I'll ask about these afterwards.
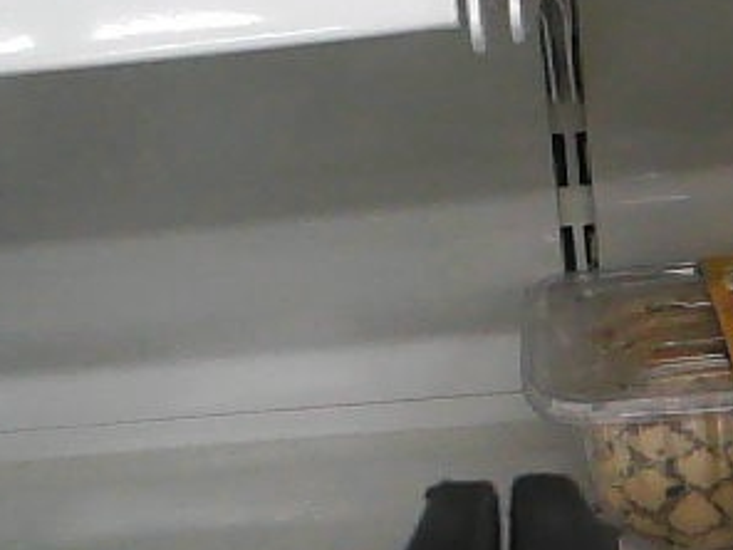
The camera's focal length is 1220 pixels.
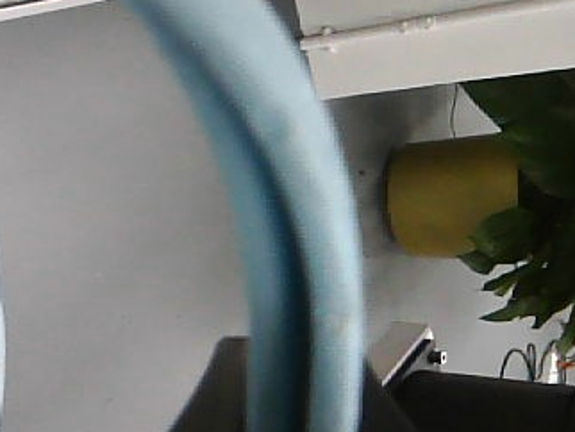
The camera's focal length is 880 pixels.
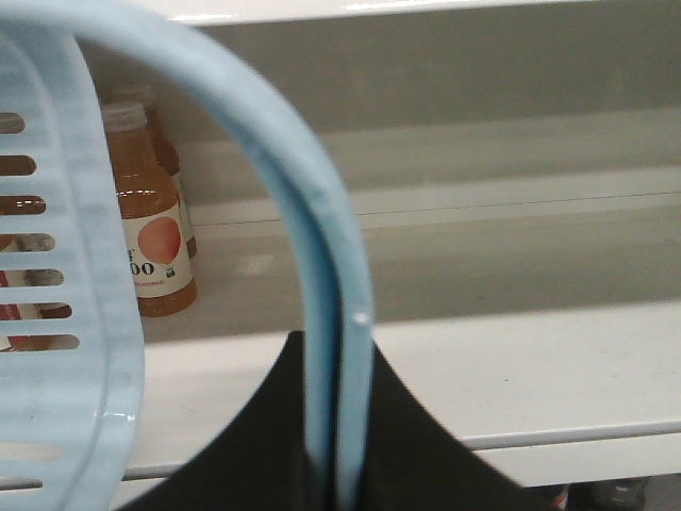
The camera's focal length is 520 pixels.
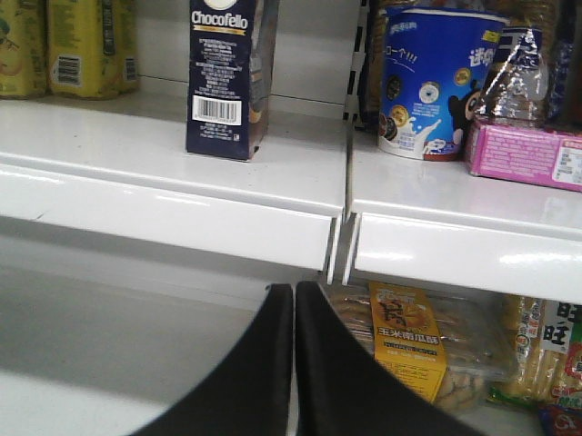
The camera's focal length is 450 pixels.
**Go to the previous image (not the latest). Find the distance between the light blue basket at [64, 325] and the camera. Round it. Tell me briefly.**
Roughly 22 centimeters.

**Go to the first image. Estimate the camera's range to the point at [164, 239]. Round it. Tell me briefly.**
The point at [164, 239] sits about 66 centimeters away.

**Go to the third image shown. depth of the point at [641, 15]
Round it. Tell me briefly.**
Looks like 56 centimeters.

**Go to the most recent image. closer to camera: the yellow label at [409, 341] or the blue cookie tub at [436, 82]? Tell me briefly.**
The closer one is the blue cookie tub.

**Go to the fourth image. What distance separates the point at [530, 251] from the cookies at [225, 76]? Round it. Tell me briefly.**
I get 19 centimeters.

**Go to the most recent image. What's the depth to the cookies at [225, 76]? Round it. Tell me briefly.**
About 27 centimeters from the camera.

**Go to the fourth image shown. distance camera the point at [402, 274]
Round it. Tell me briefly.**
Depth: 21 centimeters.

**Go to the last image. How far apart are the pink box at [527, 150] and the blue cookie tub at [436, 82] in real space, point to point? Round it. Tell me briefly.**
Around 8 centimeters, point to point.

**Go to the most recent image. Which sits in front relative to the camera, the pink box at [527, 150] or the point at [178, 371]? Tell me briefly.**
The pink box at [527, 150].

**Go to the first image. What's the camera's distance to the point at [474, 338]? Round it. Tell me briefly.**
That's 65 centimeters.

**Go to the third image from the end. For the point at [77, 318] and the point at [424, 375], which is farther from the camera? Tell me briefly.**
The point at [77, 318] is deeper.

